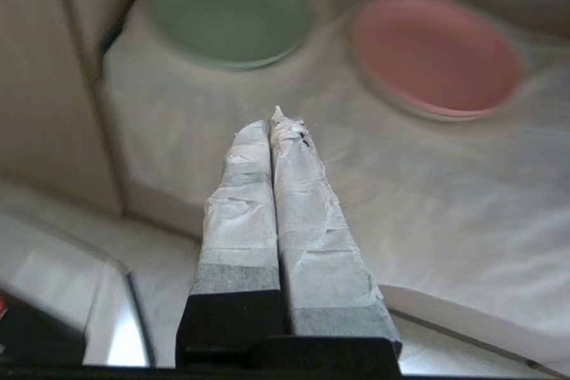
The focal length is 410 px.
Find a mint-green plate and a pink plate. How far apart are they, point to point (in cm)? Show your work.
Mint-green plate: at (229, 7), depth ≈ 50.7 cm
Pink plate: at (435, 54), depth ≈ 47.8 cm
Offset in the image plane ≈ 25.3 cm
Depth offset = 50.7 - 47.8 = 2.9 cm
Total distance = sqrt(offset in the image plane^2 + depth offset^2) = sqrt(25.3^2 + 2.9^2) = 25.5 cm
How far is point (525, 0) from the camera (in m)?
0.565
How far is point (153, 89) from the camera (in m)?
0.476
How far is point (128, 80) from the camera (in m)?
0.477
